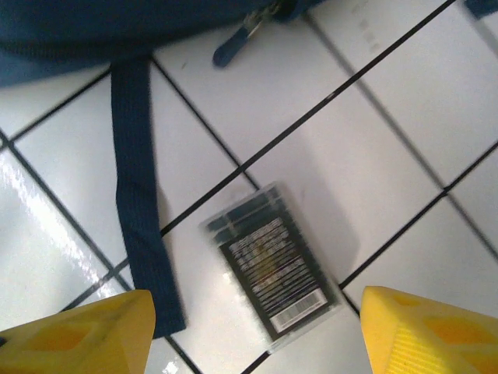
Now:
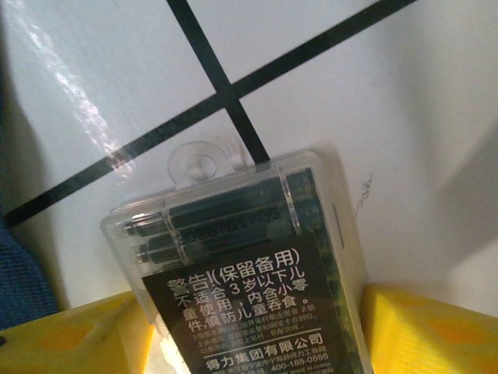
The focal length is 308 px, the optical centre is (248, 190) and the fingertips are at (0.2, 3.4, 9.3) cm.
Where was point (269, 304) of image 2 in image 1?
[275, 247]
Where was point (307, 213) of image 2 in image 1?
[280, 204]
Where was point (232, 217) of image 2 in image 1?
[251, 213]
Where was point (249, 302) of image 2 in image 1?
[265, 248]
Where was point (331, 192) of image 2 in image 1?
[287, 195]
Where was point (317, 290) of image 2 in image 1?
[293, 235]
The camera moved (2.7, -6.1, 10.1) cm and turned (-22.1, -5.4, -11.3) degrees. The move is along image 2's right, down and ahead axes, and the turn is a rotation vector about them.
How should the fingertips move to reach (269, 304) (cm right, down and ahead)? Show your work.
In image 1: (275, 247)
Lens distortion: small
With the camera's turn undone = (275, 247) rotated by (22.1, 5.4, 11.3) degrees = (305, 135)
Disparity in y = 135 - 304 = -169 px
Pixels from centre = 135 - 190 = -55 px
Depth = (focal length · move down - pixels from centre · move ahead) / disparity = (308 · (-6.1) - (-55) · 10.1) / (-169) = (-1878.8 - (-555.5)) / (-169) = -1323.3 / (-169) = 7.8 cm
Right of the camera = (x - centre x) · depth / focal length = (269 - 248) · 7.8 / 308 = 0.5 cm
Down from the camera = (y - centre y) · depth / focal length = (304 - 190) · 7.8 / 308 = 2.9 cm
Offset = (right, down, depth) - fingertips = (0.5, 2.9, 7.8) - (0.2, 3.4, 9.3) = (0.3, -0.5, -1.5) cm
Between the fingers? maybe
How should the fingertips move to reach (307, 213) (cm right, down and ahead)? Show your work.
In image 1: (280, 204)
Lens distortion: small
With the camera's turn undone = (280, 204) rotated by (22.1, 5.4, 11.3) degrees = (321, 91)
Disparity in y = 91 - 213 = -122 px
Pixels from centre = 91 - 190 = -99 px
Depth = (focal length · move down - pixels from centre · move ahead) / disparity = (308 · (-6.1) - (-99) · 10.1) / (-122) = (-1878.8 - (-999.9)) / (-122) = -878.9 / (-122) = 7.2 cm
Right of the camera = (x - centre x) · depth / focal length = (307 - 248) · 7.2 / 308 = 1.4 cm
Down from the camera = (y - centre y) · depth / focal length = (213 - 190) · 7.2 / 308 = 0.5 cm
Offset = (right, down, depth) - fingertips = (1.4, 0.5, 7.2) - (0.2, 3.4, 9.3) = (1.2, -2.9, -2.1) cm
Between the fingers? no
